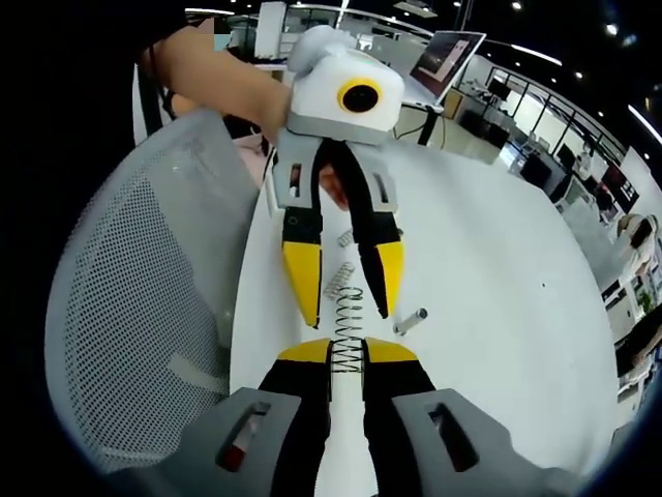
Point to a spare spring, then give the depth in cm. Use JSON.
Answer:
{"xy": [340, 280], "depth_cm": 26.9}

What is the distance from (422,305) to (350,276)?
0.10 metres

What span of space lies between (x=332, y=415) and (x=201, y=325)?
167mm

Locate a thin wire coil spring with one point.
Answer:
(349, 311)

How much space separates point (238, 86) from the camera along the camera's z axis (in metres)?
0.17

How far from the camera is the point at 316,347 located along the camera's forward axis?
0.314 ft

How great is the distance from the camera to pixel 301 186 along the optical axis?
131mm

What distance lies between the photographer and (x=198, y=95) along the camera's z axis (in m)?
0.17

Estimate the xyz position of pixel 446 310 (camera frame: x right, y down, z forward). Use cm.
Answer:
(14.4, 9.0, 26.6)

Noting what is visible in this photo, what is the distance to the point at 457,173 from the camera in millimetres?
537

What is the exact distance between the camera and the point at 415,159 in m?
0.52

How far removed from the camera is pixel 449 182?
19.12 inches

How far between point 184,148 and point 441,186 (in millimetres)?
499

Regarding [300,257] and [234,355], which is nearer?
[300,257]

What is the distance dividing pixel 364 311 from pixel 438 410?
0.20 meters

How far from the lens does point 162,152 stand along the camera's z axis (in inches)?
6.35

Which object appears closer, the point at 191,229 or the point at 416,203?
the point at 191,229

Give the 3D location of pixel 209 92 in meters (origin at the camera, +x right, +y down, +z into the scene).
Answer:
(-0.147, -0.170, 0.167)

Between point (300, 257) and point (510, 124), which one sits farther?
point (510, 124)
